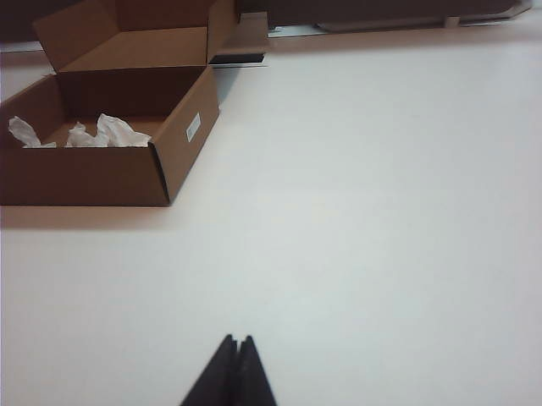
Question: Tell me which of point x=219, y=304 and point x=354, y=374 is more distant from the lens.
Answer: Point x=219, y=304

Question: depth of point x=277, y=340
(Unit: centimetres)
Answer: 22.7 cm

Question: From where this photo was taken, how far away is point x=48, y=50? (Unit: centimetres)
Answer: 46.8 cm

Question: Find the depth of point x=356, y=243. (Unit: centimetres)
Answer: 28.4 cm

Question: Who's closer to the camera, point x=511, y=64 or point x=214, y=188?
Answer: Point x=214, y=188

